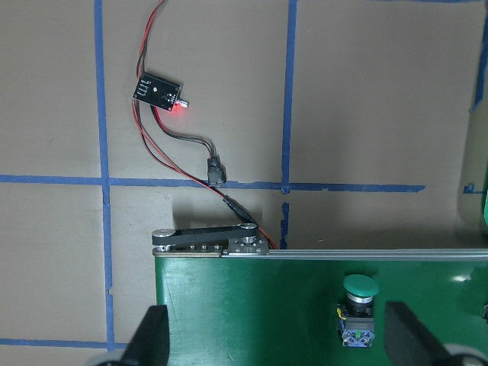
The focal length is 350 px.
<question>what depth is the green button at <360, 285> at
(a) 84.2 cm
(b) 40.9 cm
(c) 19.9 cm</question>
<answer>b</answer>
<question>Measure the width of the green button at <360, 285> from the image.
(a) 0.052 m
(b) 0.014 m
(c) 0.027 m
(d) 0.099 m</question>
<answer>c</answer>
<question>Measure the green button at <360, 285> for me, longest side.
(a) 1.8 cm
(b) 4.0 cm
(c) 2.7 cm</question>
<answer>b</answer>
